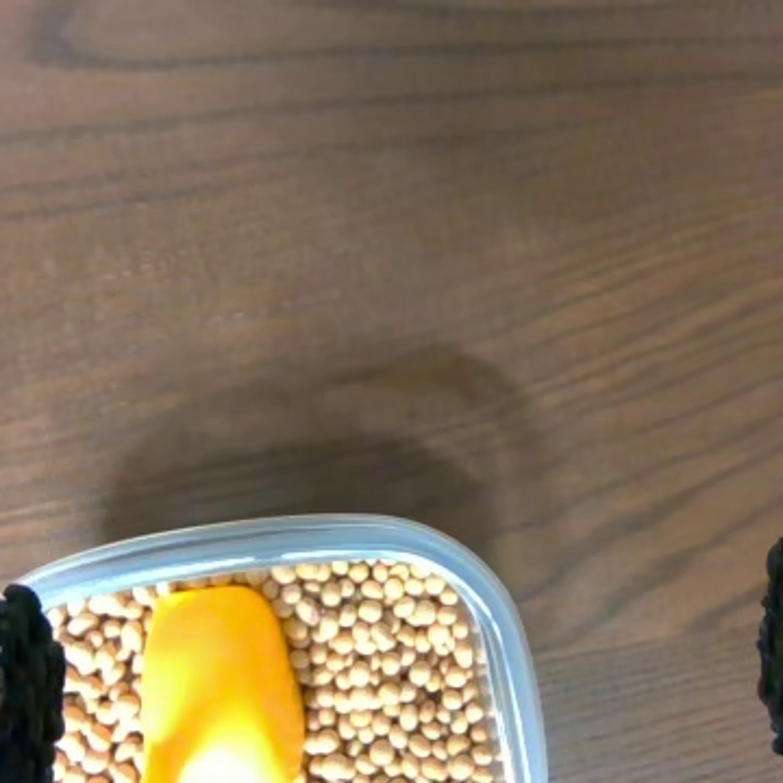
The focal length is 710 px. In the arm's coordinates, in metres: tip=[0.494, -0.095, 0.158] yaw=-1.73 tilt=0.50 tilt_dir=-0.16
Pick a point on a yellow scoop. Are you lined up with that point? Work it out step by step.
Yellow scoop: pixel (222, 699)
Spot straight below the gripper: (388, 541)
Offset right in the picture ≈ -0.042 m
Offset up in the picture ≈ -0.039 m
Picture right, in the arm's axes = (cos(yaw), sin(yaw)) = (cos(-1.73), sin(-1.73)) = (-0.159, -0.987)
Picture up, in the arm's axes = (-sin(yaw), cos(yaw)) = (0.987, -0.159)
Move = offset right × picture right + offset up × picture up = -0.042 × (-0.159, -0.987) + (-0.039) × (0.987, -0.159) = (-0.032, 0.048) m
Goal = tip + move = (0.494, -0.095) + (-0.032, 0.048) = (0.462, -0.047) m
Distance to move = √((-0.032)² + 0.048²) = 0.058 m
Lined up (within 0.02 m)? 0.058 ≥ 0.02, so no
